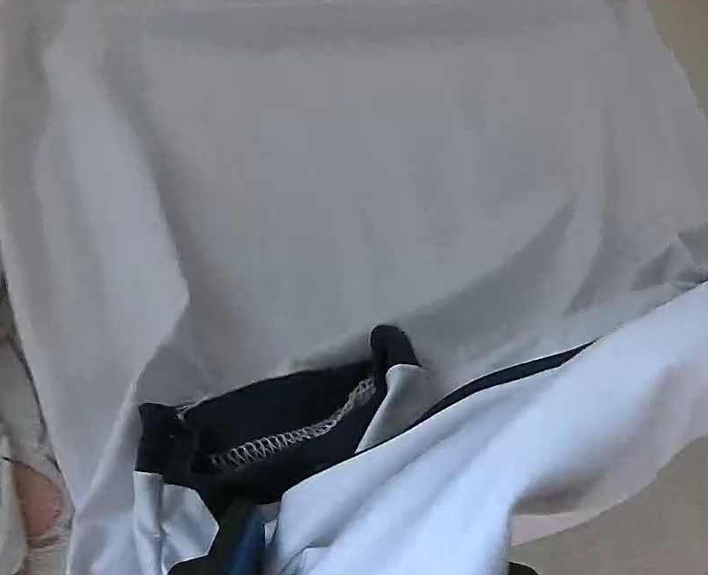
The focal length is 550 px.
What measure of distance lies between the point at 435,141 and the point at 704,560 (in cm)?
27.8

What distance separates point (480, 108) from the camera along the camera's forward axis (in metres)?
0.257

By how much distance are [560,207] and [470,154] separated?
50mm

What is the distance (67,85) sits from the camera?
185 mm

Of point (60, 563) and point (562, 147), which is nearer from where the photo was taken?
point (60, 563)

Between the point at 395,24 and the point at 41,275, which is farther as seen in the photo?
the point at 395,24

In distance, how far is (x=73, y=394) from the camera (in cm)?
16.8

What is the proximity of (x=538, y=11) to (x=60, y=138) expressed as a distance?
27.3 centimetres

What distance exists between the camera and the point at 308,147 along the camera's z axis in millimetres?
224

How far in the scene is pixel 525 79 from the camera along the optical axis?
27.3cm

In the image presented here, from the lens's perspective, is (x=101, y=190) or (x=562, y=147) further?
(x=562, y=147)

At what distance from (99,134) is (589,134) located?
0.790 ft

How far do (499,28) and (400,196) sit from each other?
136mm

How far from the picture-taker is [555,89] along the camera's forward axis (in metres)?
0.277

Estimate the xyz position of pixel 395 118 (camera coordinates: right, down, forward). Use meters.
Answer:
(0.019, -0.078, 0.242)

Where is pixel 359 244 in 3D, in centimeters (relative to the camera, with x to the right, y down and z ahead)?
(0.2, -1.7, 21.9)

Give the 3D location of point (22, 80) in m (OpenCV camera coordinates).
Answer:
(-0.133, -0.090, 0.182)

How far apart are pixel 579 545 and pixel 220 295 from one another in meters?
0.196

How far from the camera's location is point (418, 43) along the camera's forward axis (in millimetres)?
260

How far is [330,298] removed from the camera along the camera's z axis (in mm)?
209

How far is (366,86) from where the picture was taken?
0.244 m
